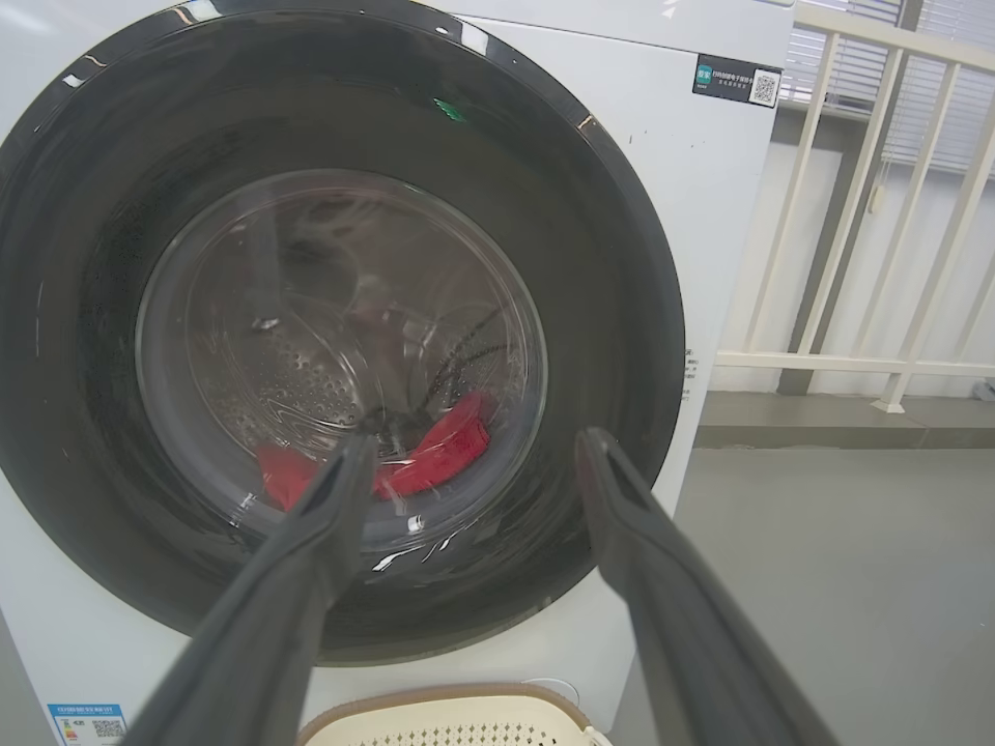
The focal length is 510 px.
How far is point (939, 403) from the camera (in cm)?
150.5
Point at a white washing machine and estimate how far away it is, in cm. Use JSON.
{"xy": [723, 206], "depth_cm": 36.4}
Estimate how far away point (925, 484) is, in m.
1.157
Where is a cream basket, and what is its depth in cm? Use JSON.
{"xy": [444, 715], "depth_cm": 48.0}
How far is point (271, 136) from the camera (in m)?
0.290
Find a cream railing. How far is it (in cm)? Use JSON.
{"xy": [964, 206], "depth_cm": 118.8}
